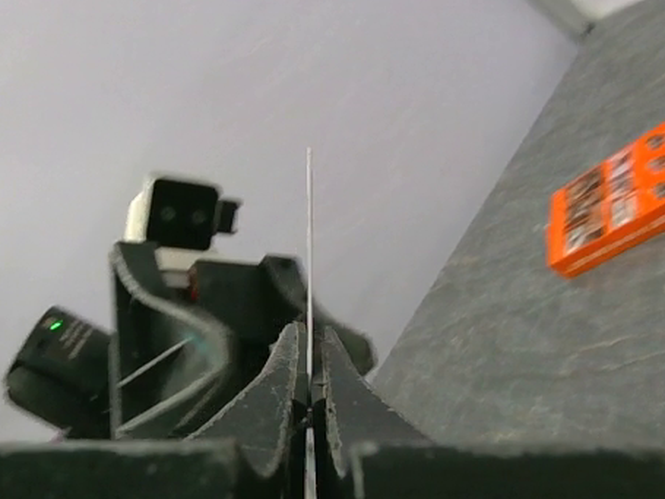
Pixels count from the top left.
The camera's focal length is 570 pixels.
- What's the length of the vector from the surface at [510, 455] to the surface at [107, 68] (cm)? Number only.
= 75.7
- Report the depth value at the surface at [538, 423]. Measure in cm. Number only.
= 44.5
- I want to know how far the surface at [275, 425] is from the camera. Measure in cm. Number only.
= 8.4
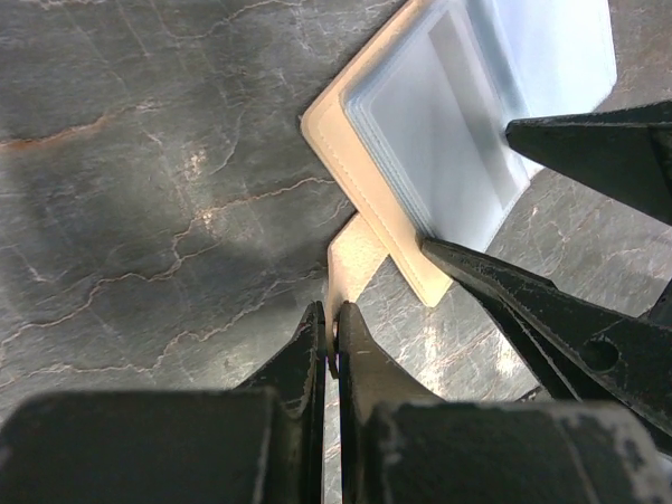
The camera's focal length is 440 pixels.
- What's the length of the vector from the surface at [158, 140] to the surface at [289, 19] (cm)? Number only.
= 5.0
- Report the depth value at the surface at [605, 11]. Measure in cm. Number only.
= 20.8
- I want to know how far the surface at [40, 459] is from the camera. Measure in cm. Number only.
= 3.2
